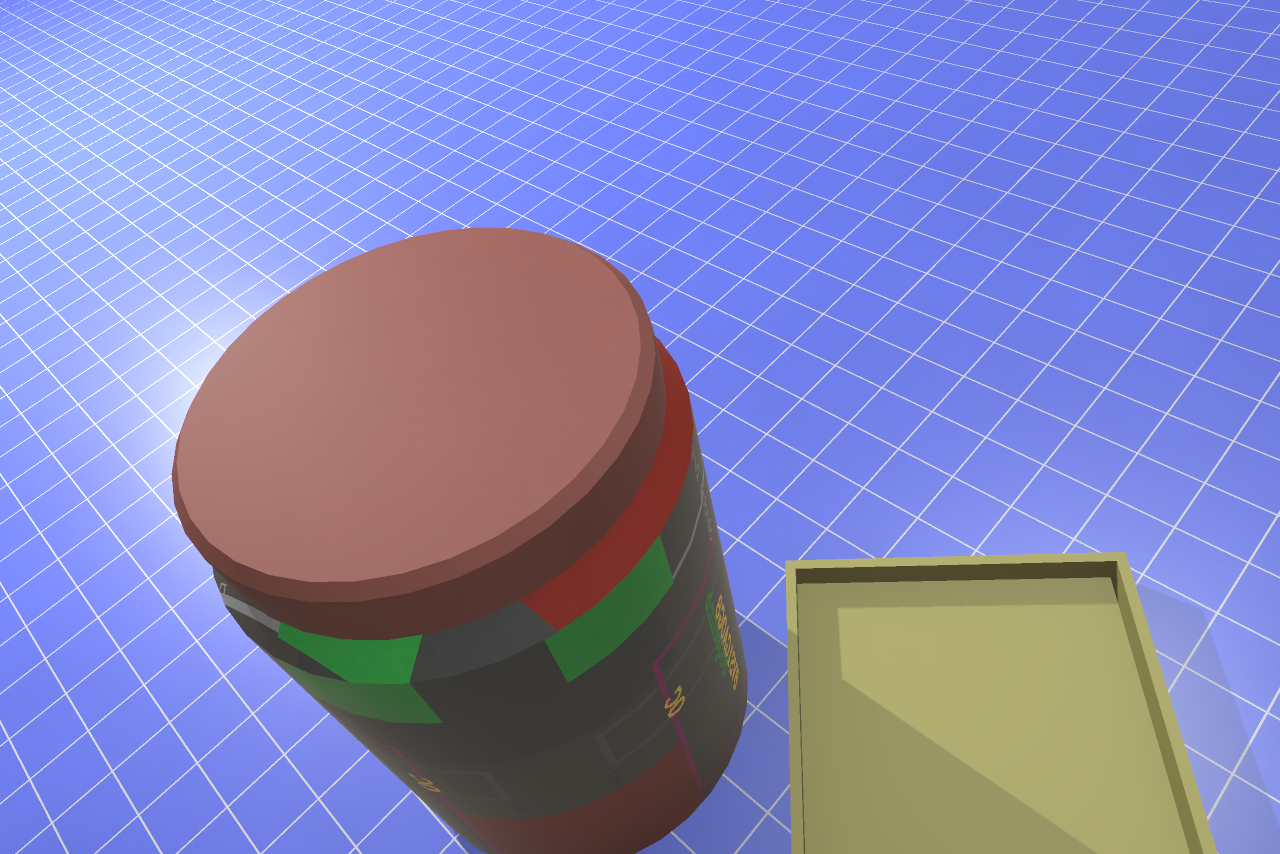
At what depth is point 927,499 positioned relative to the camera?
0.856 ft

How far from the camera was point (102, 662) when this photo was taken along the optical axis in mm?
278

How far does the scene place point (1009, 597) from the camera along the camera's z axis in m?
0.233

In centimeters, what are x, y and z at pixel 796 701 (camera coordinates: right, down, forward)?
(3.8, 6.6, 21.8)

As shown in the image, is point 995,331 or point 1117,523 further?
point 995,331

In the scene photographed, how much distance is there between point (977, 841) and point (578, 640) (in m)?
0.117

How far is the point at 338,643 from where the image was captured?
136 millimetres

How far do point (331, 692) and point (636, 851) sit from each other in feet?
0.316

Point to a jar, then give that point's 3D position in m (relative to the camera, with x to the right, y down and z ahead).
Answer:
(479, 535), at (-0.022, 0.015, 0.124)

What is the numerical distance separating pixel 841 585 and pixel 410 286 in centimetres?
14.3

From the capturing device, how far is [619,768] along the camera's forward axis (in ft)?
0.571

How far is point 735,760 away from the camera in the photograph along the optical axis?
0.222 meters

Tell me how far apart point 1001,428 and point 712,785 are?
138mm

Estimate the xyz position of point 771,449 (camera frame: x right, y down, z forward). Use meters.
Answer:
(0.041, 0.007, 0.283)

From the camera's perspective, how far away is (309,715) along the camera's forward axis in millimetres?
252

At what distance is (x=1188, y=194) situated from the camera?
32.4cm

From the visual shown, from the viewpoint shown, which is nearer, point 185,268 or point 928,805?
point 928,805

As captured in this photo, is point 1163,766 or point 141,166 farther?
point 141,166
